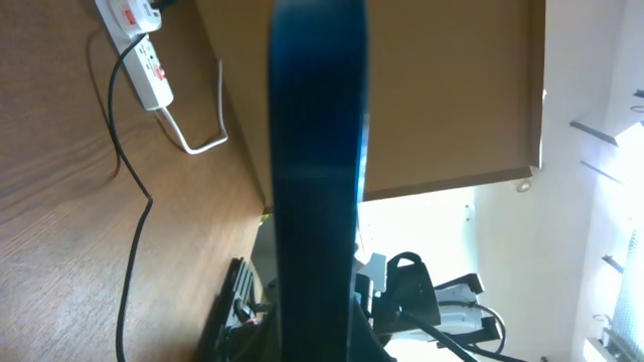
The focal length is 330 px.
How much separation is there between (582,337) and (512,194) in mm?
1701

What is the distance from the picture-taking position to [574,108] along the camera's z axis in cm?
231.1

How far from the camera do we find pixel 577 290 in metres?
2.932

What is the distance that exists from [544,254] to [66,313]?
3.354 m

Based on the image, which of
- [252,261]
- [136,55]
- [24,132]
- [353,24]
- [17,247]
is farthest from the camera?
[252,261]

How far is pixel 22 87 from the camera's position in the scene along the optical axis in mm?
301

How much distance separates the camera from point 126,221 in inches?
15.62

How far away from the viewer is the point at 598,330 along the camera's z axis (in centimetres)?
287.3

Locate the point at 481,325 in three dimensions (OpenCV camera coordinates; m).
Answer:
(0.214, 0.194, 0.436)

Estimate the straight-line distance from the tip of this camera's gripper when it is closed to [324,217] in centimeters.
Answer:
5.3

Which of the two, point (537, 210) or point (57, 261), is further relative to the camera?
point (537, 210)

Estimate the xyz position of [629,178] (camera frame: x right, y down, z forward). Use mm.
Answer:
(2210, -24, 2330)

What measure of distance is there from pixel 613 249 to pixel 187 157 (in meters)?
3.311

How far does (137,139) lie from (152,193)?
78 mm

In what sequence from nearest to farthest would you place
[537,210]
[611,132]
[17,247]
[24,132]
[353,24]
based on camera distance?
1. [353,24]
2. [17,247]
3. [24,132]
4. [611,132]
5. [537,210]

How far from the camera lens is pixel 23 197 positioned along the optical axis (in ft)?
0.919

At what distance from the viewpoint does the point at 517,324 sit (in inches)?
123.47

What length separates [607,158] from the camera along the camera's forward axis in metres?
2.434

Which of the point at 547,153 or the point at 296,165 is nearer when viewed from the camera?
the point at 296,165

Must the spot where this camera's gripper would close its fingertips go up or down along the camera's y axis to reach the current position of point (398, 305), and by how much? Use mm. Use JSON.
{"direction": "down", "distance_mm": 76}

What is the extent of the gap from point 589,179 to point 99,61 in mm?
3168

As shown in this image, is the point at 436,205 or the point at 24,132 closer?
the point at 24,132

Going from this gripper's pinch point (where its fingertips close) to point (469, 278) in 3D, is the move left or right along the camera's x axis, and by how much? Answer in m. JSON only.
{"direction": "right", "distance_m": 0.213}

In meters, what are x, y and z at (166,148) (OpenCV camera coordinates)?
(-0.250, -0.054, 0.521)

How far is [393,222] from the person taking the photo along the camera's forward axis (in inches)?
110.61

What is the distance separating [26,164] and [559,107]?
287.1 cm

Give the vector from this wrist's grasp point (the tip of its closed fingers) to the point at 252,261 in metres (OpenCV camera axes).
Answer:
(-0.170, 0.161, 0.697)
